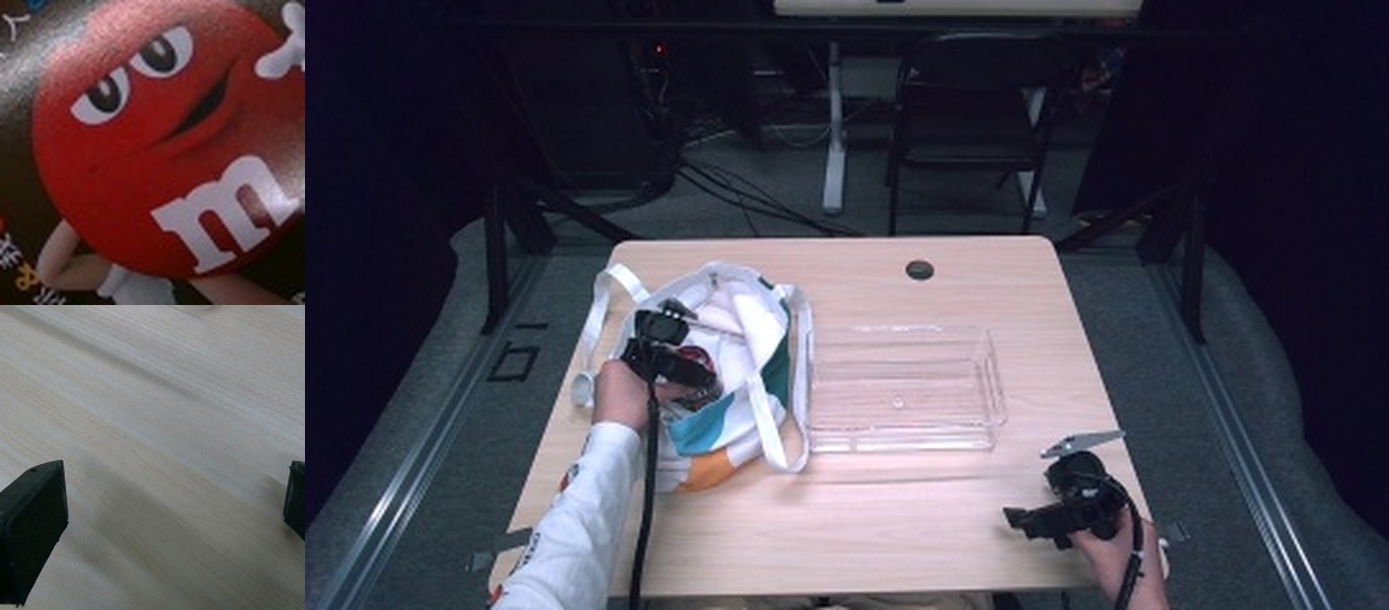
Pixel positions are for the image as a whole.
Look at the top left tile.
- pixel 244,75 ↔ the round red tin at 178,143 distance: 1 centimetre
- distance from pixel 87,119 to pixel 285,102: 2 centimetres
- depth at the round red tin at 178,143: 7 centimetres
